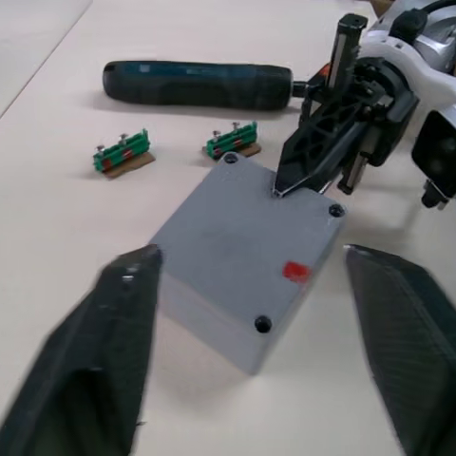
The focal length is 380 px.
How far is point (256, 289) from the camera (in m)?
0.164
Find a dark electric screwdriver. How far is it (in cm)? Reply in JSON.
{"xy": [262, 87], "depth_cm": 34.1}
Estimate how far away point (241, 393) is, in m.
0.200
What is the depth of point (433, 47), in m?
0.218
